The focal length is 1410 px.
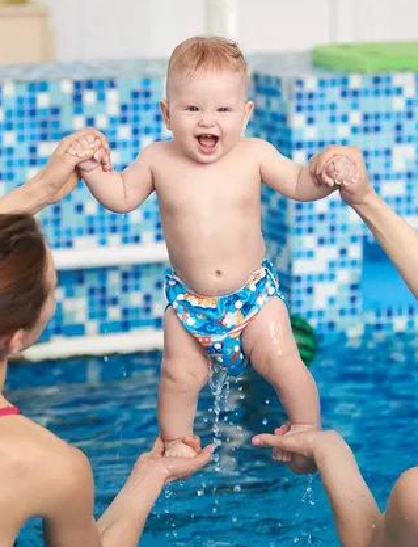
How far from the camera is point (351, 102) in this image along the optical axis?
693 cm

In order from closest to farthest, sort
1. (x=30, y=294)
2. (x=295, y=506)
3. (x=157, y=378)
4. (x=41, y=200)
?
(x=30, y=294), (x=41, y=200), (x=295, y=506), (x=157, y=378)

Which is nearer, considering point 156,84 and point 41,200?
point 41,200

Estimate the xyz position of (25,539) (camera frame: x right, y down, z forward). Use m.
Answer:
(-0.64, 0.93, 4.95)

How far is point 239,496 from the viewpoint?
5.31m

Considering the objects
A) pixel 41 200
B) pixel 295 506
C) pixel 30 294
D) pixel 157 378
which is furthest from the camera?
pixel 157 378

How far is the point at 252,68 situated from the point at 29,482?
4.81m

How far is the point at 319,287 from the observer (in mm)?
7045

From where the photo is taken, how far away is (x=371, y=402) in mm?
6245

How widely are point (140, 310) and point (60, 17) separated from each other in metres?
3.93

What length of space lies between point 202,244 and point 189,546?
1416 mm

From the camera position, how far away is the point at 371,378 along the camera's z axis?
654 cm

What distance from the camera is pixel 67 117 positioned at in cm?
674

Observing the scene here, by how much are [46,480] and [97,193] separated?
1.08m

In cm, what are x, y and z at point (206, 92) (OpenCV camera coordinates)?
(-1, -47, 363)

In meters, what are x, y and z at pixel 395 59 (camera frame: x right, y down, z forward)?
(0.92, -1.06, 6.98)

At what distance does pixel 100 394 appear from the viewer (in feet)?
20.8

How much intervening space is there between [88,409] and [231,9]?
191 cm

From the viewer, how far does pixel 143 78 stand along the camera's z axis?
6804mm

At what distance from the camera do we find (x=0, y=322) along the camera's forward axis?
273 centimetres

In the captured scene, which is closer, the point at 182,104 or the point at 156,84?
the point at 182,104

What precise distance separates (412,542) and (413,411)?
3378 mm
